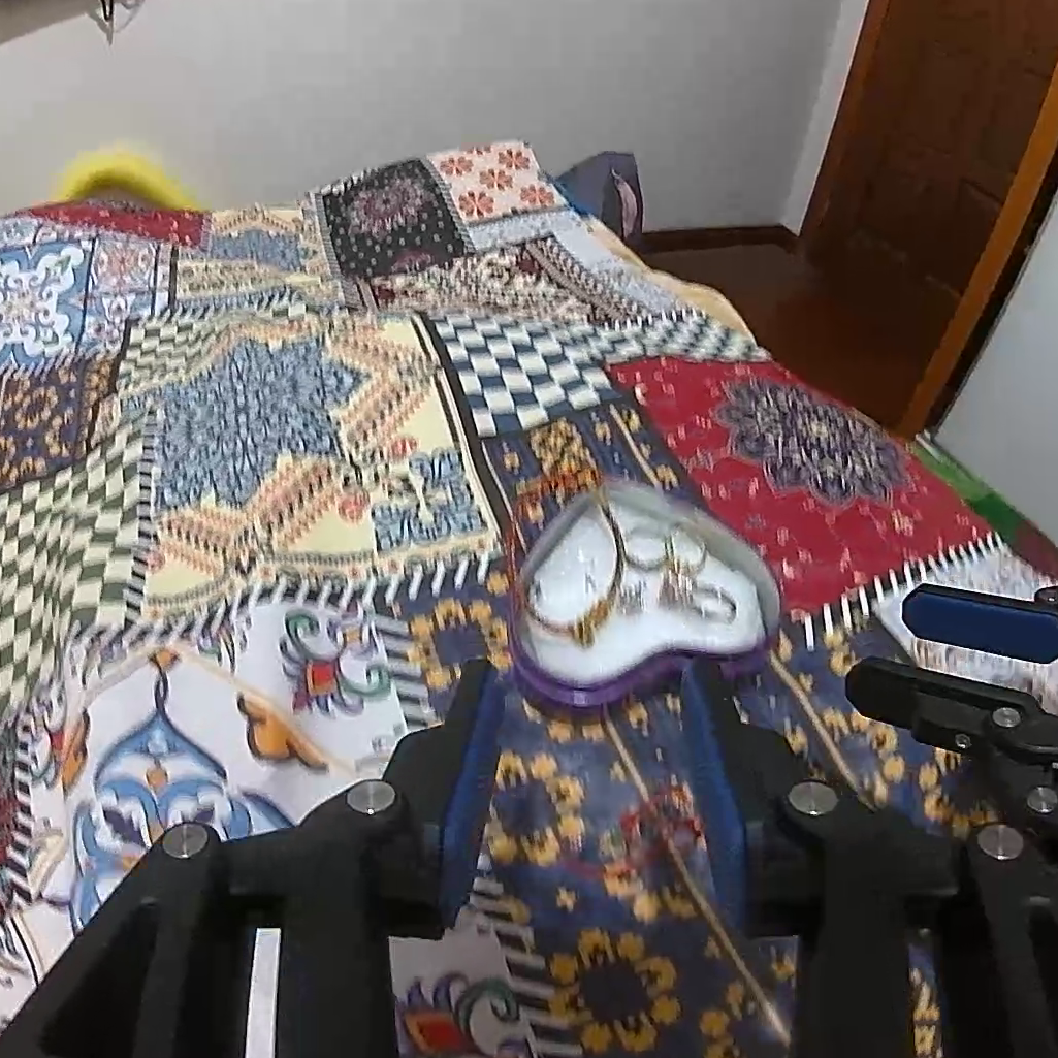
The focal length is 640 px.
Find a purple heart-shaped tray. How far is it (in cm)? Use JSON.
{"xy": [757, 649], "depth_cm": 21.5}
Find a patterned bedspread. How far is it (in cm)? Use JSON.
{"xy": [231, 434], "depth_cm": 29.0}
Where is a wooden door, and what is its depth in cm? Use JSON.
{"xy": [964, 109], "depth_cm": 129.4}
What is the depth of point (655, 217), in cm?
177.1
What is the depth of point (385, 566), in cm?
26.5
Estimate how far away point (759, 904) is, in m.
0.066
